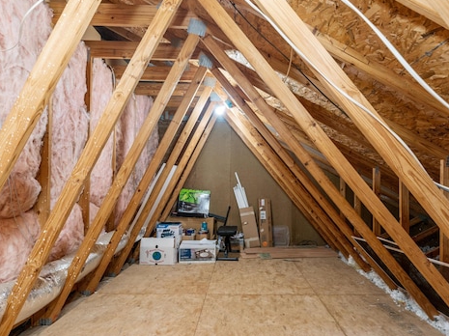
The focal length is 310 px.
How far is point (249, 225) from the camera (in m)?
5.29
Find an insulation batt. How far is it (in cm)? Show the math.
Position in the image: (96, 115)
Edge pixels: (94, 217), (101, 61)
Size in the image = √((101 − 94)² + (217 − 61)²) = 156 px
Actual size ≈ 173.7 cm
Distance from the camera = focal length × actual size ÷ size in the image = 310 × 173.7 ÷ 156 = 345.2 cm
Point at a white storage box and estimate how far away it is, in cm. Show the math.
Position in the image: (198, 251)
Edge pixels: (179, 253), (216, 249)
Size in the image = √((216 − 179)² + (253 − 249)²) = 37 px
Actual size ≈ 50.8 cm
Distance from the camera = focal length × actual size ÷ size in the image = 310 × 50.8 ÷ 37 = 425.6 cm
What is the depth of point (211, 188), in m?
5.62
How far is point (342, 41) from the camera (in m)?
1.98
